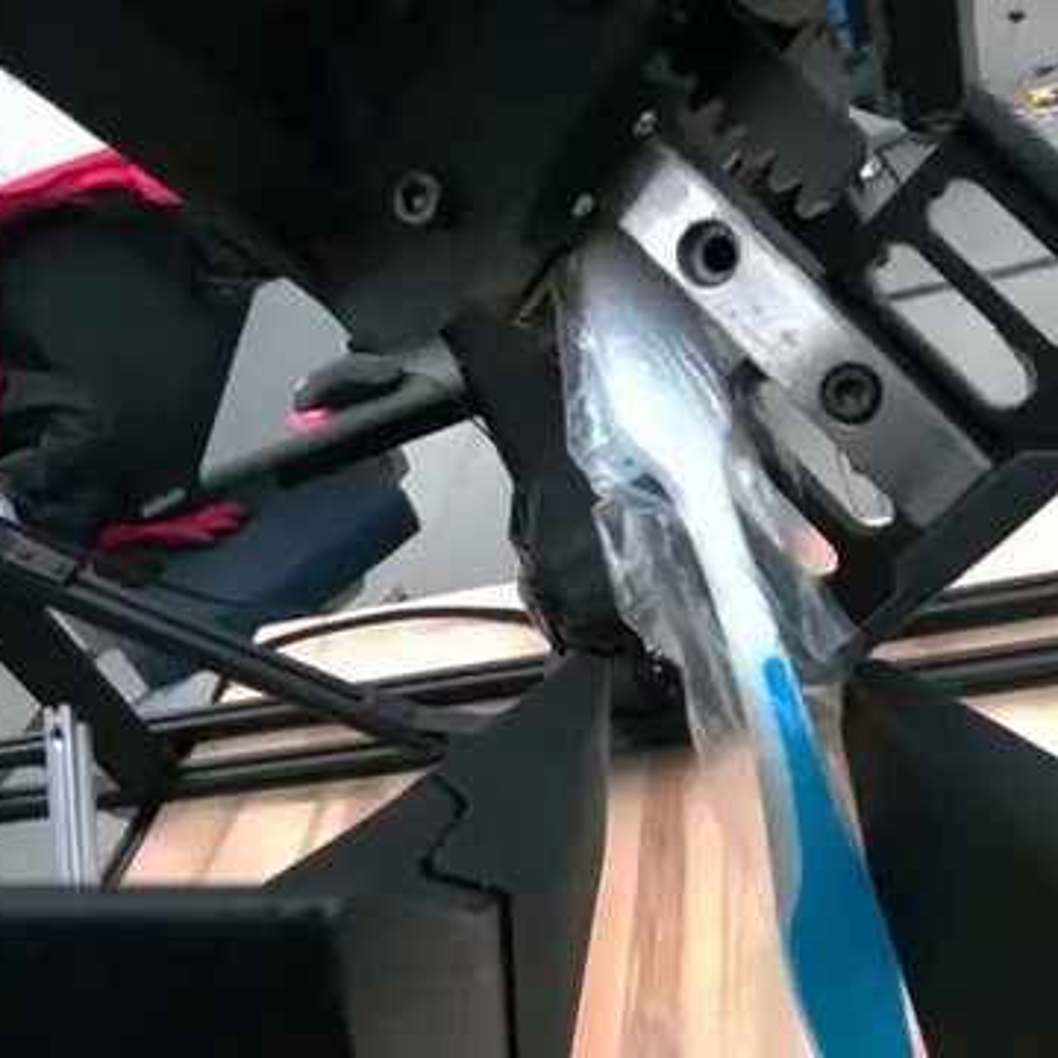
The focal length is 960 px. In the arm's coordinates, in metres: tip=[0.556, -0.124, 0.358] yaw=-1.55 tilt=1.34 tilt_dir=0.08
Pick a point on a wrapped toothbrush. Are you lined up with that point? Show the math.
Wrapped toothbrush: pixel (712, 630)
Where the gripper would land if it went straight down: (730, 693)
Offset right in the image ≈ 0.001 m
Offset up in the image ≈ 0.001 m
Image right, in the arm's axes = (cos(yaw), sin(yaw)) = (cos(-1.55), sin(-1.55)) = (0.021, -1.000)
Image up, in the arm's axes = (-sin(yaw), cos(yaw)) = (1.000, 0.021)
Move = offset right * image right + offset up * image up = 0.001 * (0.021, -1.000) + 0.001 * (1.000, 0.021) = (0.001, -0.001) m
Target = tip + move = (0.556, -0.124) + (0.001, -0.001) = (0.557, -0.125) m
Length of the move = sqrt(0.001^2 + (-0.001)^2) = 0.001 m
Lined up (within 0.02 m)? 0.001 < 0.02, so yes
